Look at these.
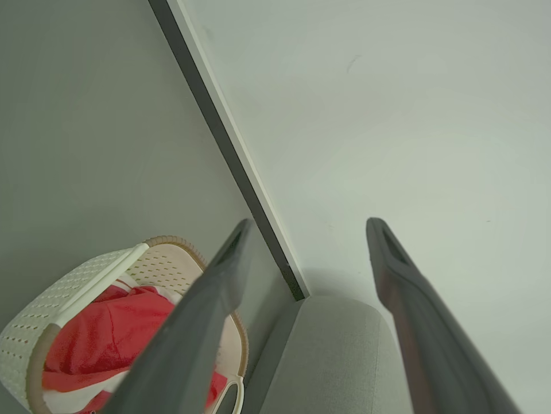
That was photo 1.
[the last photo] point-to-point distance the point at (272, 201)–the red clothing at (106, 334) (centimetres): 49.1
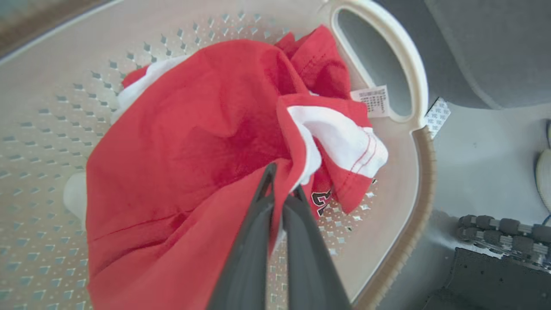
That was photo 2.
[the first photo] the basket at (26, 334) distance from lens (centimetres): 27.4
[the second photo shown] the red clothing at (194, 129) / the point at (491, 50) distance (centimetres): 30.0
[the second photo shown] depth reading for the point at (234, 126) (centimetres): 16.1
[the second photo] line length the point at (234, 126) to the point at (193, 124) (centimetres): 3.0
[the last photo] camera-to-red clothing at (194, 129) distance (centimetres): 16.1
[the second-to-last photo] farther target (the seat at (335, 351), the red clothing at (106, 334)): seat
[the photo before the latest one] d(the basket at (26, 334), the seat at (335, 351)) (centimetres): 54.0
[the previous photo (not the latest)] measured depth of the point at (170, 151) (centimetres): 60.8
